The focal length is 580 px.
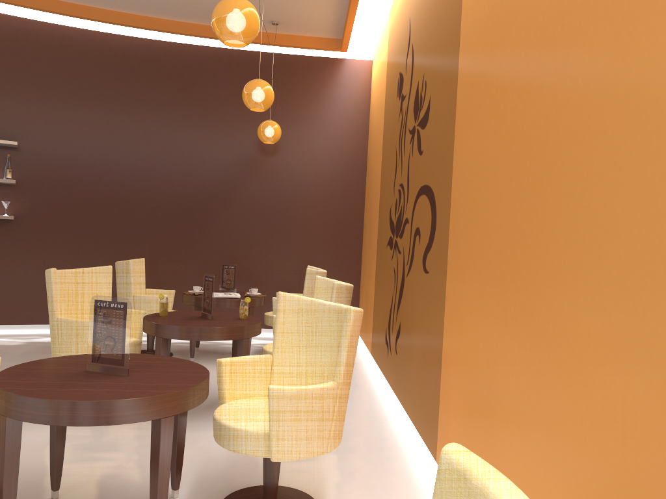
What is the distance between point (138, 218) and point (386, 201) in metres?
3.45

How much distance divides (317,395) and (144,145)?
5819 millimetres

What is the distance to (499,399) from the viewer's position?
2.30 metres

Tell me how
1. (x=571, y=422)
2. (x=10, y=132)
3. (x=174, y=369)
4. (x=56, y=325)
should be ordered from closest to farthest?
(x=571, y=422) → (x=174, y=369) → (x=56, y=325) → (x=10, y=132)

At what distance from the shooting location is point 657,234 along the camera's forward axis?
4.35 ft

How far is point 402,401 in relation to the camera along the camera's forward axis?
4.35m

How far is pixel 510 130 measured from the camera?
7.64 ft

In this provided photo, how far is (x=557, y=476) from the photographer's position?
176 centimetres

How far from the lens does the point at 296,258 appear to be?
25.5 ft

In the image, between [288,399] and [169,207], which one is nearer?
[288,399]

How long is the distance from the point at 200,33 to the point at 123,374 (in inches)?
234

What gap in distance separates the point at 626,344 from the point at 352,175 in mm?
6522

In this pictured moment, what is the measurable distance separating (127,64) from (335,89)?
270 cm

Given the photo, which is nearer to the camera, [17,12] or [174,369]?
[174,369]

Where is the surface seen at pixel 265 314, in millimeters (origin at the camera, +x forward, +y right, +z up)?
(6465, -762, -733)

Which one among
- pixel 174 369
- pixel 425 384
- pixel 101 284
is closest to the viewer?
pixel 174 369

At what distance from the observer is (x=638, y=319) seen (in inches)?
54.5

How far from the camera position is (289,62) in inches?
304

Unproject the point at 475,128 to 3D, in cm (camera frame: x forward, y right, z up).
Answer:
(282, 70, 59)

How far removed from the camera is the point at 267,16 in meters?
6.99

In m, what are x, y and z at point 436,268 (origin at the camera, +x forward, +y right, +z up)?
(3.49, 0.62, -0.11)

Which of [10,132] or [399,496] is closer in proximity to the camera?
[399,496]

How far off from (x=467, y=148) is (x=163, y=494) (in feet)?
6.94
